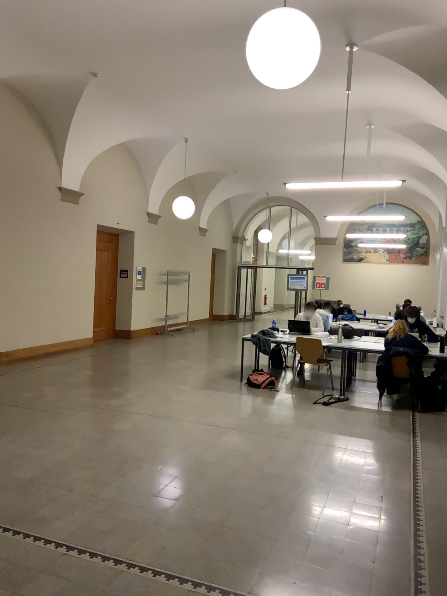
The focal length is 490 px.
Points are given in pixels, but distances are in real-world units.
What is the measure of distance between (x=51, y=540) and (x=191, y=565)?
877mm

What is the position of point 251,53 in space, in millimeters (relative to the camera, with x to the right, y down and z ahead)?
(184, -1516, 3154)

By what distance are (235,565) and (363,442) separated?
8.33ft

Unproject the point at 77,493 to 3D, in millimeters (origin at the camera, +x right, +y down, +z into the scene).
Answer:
(-1066, 1478, 3619)

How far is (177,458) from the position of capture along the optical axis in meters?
4.39

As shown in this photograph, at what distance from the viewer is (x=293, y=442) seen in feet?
16.2

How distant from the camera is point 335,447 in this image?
4840mm

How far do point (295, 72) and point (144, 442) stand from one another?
3.48 metres

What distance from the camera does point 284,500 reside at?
3.66m

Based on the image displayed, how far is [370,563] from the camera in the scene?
9.60 ft

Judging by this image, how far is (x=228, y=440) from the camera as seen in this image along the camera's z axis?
4.93m

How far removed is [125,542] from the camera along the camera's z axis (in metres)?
3.01

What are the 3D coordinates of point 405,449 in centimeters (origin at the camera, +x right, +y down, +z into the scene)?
(178, 154, 484)

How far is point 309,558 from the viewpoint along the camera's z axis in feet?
9.65

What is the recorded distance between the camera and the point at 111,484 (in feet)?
12.5
